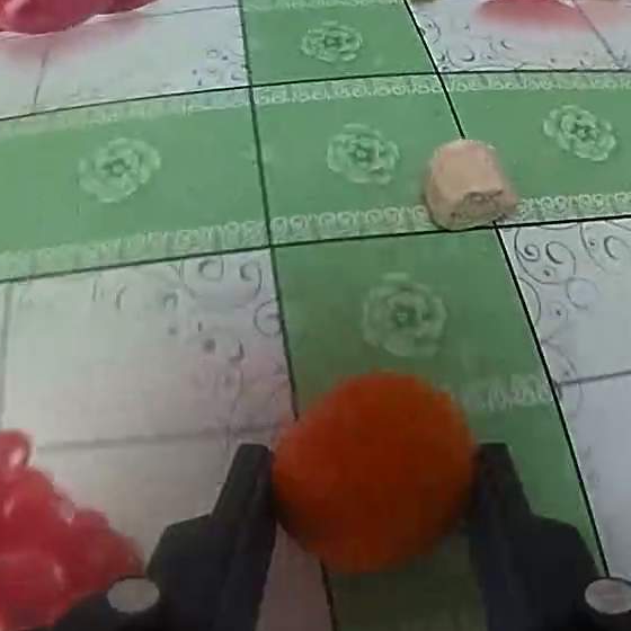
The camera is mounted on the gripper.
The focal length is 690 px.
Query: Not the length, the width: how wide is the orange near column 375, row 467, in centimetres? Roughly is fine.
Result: roughly 4 centimetres
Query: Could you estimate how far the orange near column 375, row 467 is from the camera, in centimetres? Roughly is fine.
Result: roughly 10 centimetres
